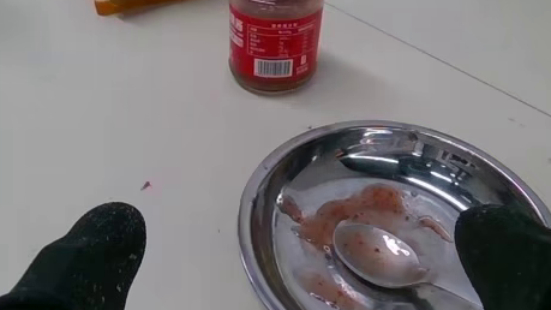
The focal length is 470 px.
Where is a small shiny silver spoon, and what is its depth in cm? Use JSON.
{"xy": [382, 258], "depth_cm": 21.5}
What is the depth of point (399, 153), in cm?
25.3
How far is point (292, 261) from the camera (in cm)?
21.1
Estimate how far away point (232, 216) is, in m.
0.24
